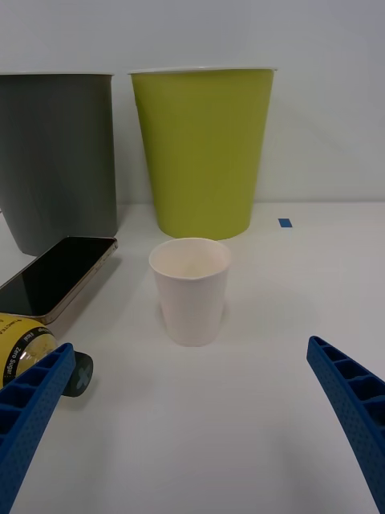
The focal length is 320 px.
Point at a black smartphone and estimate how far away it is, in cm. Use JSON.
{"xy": [48, 284], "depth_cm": 31.0}
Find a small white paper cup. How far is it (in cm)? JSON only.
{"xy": [190, 283], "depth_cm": 24.1}
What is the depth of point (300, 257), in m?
0.428
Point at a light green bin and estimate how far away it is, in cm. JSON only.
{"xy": [202, 147], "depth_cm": 40.0}
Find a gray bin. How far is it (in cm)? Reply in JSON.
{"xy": [56, 150], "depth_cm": 37.3}
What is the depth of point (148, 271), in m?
0.406
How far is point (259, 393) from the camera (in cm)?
24.3
